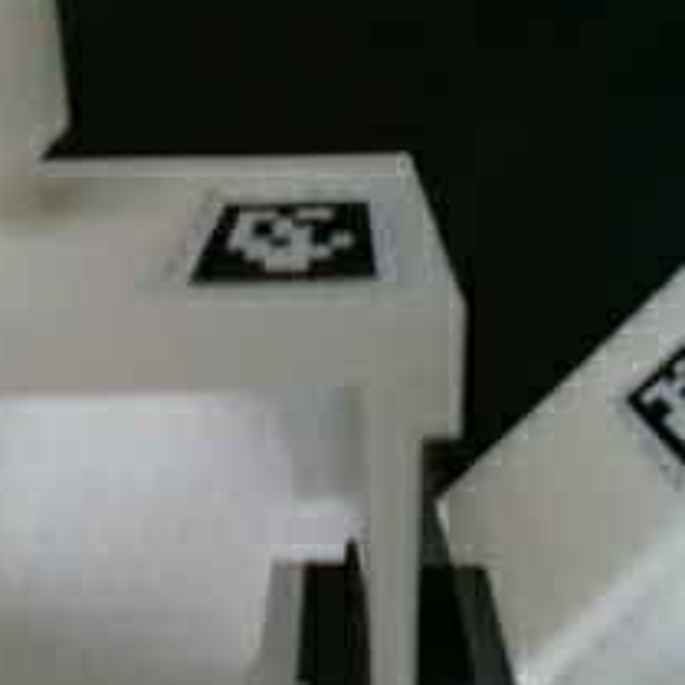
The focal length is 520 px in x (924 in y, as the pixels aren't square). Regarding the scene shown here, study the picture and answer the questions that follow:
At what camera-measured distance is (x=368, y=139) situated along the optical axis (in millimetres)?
117

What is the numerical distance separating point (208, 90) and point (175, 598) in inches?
2.80

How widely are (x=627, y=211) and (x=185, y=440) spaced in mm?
110

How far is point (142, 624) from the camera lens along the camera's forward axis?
133 millimetres

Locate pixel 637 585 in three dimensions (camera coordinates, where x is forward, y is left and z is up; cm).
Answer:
(9.0, -5.1, -2.4)

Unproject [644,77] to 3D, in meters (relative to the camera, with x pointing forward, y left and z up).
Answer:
(0.118, -0.069, 0.034)

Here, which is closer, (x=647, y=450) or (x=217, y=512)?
(x=647, y=450)

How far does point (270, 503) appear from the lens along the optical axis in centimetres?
13.0

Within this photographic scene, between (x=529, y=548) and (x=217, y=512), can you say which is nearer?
(x=529, y=548)

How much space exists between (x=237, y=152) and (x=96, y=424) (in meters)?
0.050

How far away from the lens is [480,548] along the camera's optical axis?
11.5 cm

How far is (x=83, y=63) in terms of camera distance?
0.112 m

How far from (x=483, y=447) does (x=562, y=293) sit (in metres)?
0.028

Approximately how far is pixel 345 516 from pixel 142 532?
5.0 centimetres

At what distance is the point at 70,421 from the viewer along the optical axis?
12.4 cm

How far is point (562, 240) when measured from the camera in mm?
123

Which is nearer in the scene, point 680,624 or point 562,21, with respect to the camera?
point 562,21

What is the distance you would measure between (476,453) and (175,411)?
0.244 feet

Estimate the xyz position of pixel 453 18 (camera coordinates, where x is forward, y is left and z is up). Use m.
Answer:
(0.114, -0.025, 0.041)

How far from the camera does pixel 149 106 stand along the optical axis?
0.114 m

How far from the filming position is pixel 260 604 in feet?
0.439
